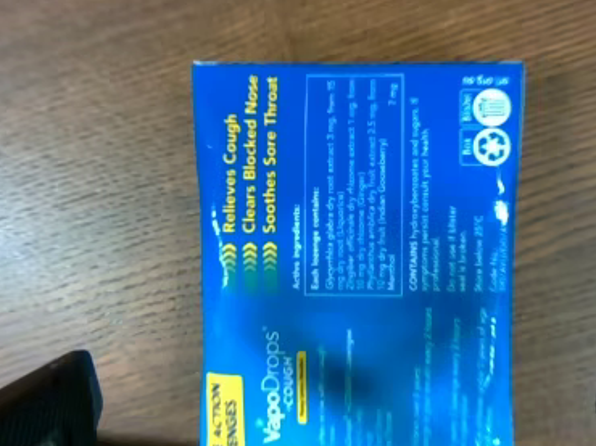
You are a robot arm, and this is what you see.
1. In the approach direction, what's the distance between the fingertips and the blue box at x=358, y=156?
0.041 m
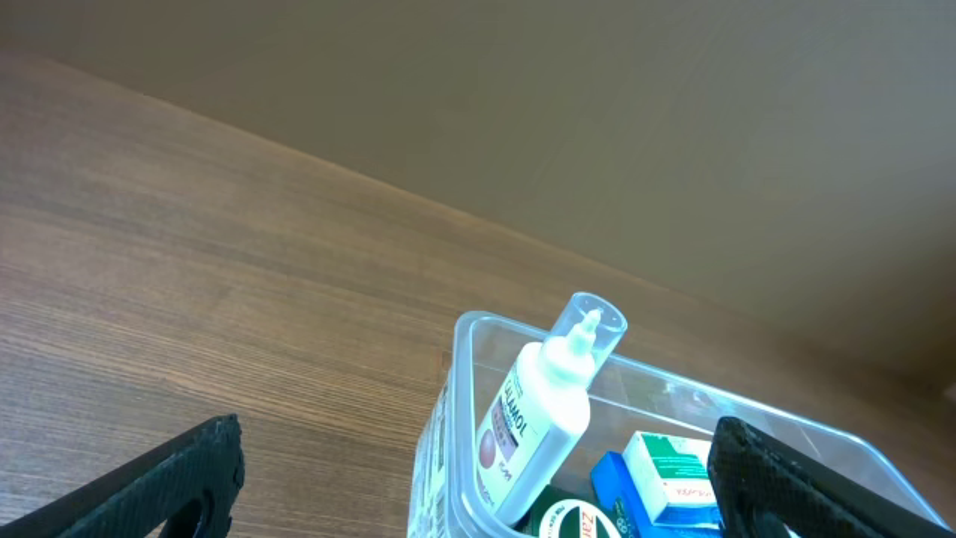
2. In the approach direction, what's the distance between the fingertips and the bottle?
0.106 m
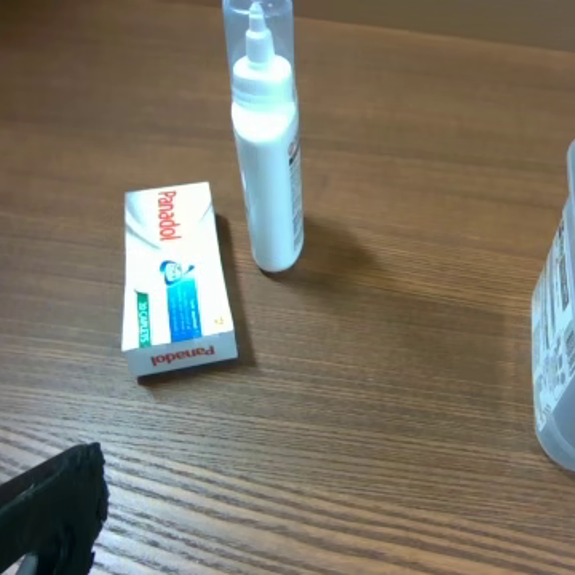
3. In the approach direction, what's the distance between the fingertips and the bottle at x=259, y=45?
0.171 m
